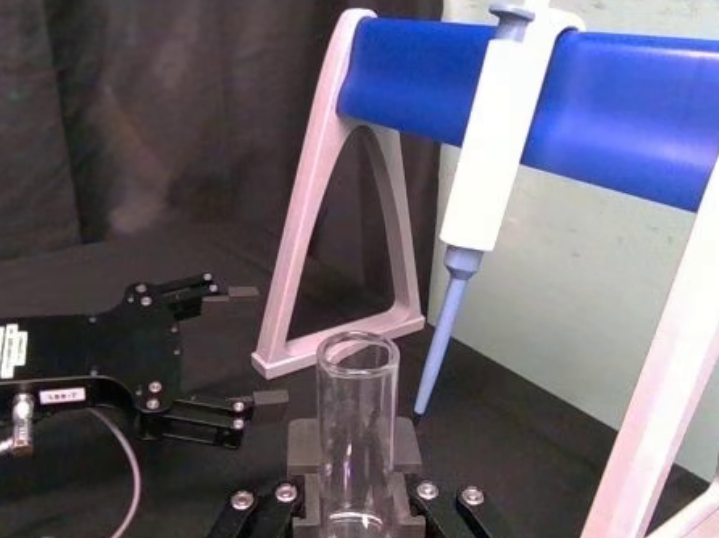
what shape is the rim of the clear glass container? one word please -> round
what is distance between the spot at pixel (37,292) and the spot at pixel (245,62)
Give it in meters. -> 0.357
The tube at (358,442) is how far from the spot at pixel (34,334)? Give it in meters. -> 0.234
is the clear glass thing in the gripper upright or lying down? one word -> upright
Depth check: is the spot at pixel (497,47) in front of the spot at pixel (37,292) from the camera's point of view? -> yes
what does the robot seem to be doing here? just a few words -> handling labware
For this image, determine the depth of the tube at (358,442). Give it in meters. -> 0.141
